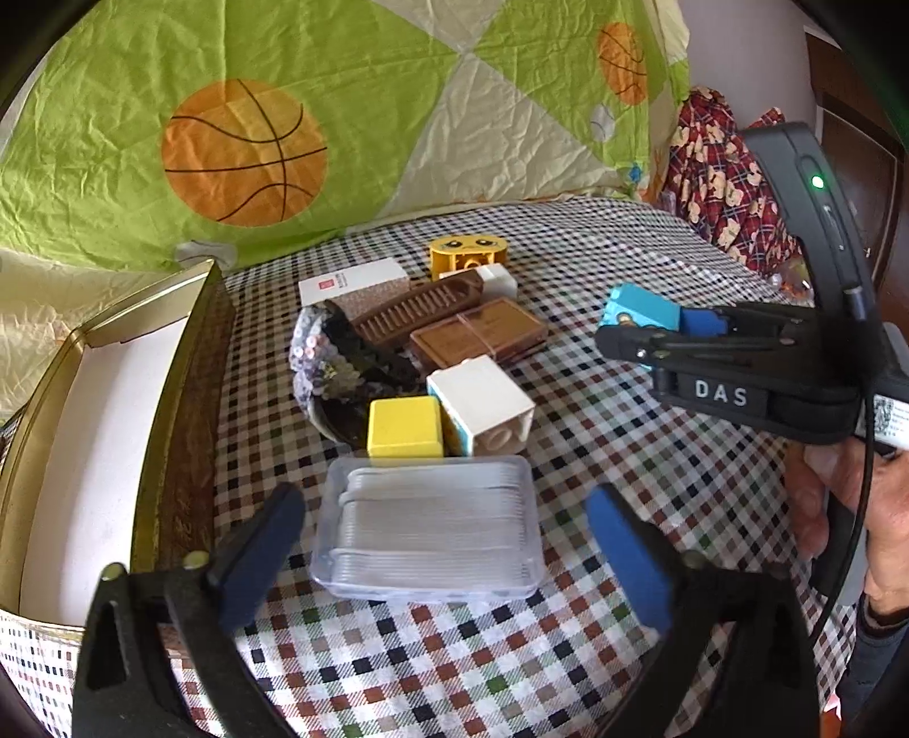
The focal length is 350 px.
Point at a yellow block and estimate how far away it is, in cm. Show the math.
Location: (405, 426)
Endpoints: (369, 427), (440, 426)
Span in the image = sqrt((440 - 369)^2 + (427 - 426)^2) = 71 px
Physical span: about 2.9 cm
Distance = focal length * physical span / span in the image = 350 * 2.9 / 71 = 14.3 cm
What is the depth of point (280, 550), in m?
0.081
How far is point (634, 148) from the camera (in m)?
0.419
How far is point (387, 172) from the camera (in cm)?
30.9
